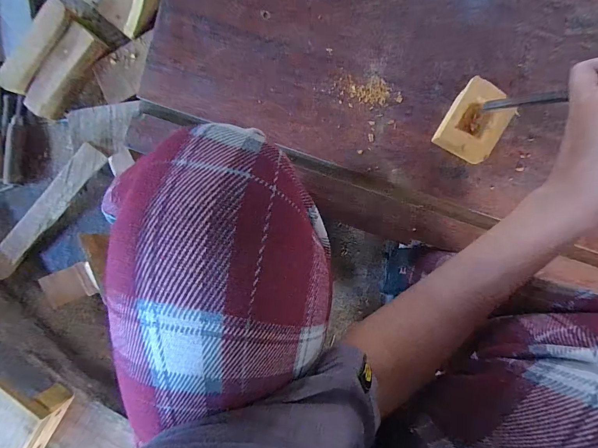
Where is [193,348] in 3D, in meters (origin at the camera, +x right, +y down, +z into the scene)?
(-0.050, 0.060, 0.148)

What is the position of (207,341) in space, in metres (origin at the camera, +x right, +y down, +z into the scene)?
(-0.043, 0.056, 0.147)

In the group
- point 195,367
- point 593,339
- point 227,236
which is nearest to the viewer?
point 227,236

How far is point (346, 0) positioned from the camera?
1.332 ft

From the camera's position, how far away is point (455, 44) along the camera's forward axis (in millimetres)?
399

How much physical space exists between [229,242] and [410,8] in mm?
432

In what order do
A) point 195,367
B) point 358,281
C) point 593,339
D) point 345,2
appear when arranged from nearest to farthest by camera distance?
1. point 195,367
2. point 593,339
3. point 345,2
4. point 358,281

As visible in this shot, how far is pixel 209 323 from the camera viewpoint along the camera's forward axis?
0.465ft

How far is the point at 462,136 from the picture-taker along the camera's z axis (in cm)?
38.3

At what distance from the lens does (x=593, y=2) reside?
0.384 meters

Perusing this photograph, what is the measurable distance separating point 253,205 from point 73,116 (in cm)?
67.8

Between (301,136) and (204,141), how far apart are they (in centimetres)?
28.3

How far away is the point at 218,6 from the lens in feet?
1.386

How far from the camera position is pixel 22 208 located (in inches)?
26.96

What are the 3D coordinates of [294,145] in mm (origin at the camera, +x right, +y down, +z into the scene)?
(-7, -106, 419)

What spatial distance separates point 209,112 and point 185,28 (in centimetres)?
11.7

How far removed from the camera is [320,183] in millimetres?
417

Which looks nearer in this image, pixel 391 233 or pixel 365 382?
pixel 365 382

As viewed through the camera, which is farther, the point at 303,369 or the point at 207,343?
the point at 303,369

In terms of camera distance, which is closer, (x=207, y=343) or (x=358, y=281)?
(x=207, y=343)

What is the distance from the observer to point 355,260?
610mm

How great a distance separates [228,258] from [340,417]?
0.151 m

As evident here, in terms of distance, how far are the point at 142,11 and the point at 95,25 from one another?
5.34 inches
